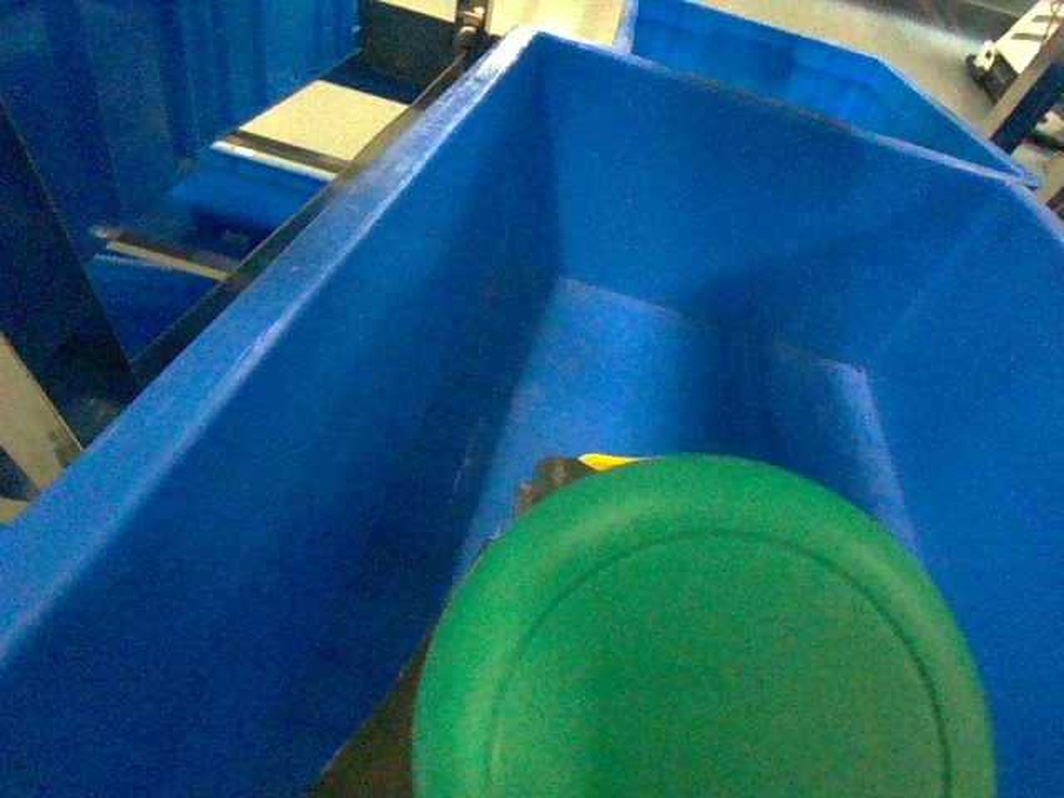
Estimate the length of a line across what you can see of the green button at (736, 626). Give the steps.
Actual span ≈ 5.7 cm
Endpoints: (438, 626), (956, 626)
Span in pixels = 956 − 438 = 518 px
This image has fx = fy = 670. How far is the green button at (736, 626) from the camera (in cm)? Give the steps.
Depth = focal length × actual span ÷ span in pixels = 670 × 5.7 ÷ 518 = 7.4 cm
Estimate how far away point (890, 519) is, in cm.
41.9
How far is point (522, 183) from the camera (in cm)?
48.4
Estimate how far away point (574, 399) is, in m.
0.434
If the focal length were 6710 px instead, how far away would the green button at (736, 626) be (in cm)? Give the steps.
Depth = focal length × actual span ÷ span in pixels = 6710 × 5.7 ÷ 518 = 73.8 cm
